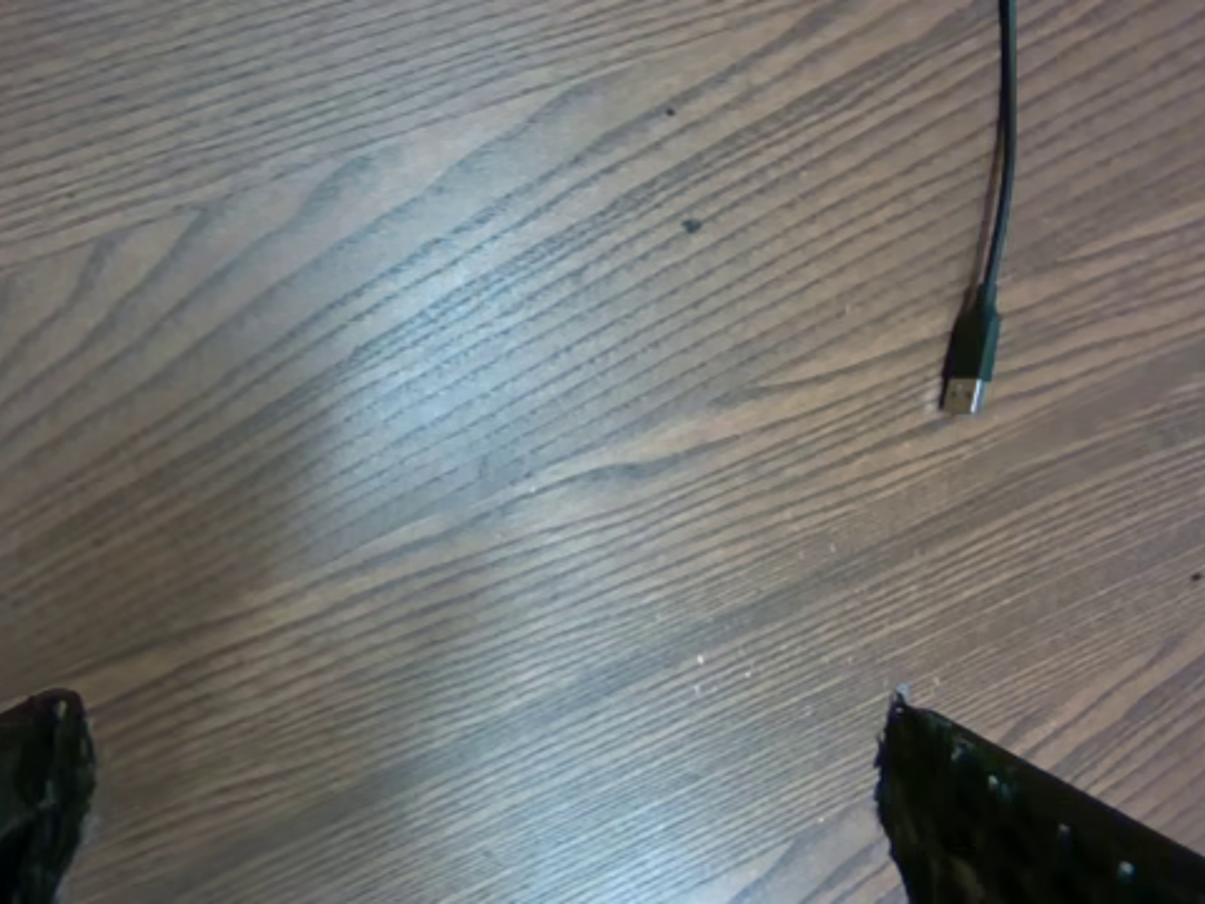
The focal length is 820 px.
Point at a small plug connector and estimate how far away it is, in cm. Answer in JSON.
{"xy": [972, 352], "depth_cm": 30.8}
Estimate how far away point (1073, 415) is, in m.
0.320
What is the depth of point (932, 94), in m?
0.305
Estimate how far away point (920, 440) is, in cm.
30.8
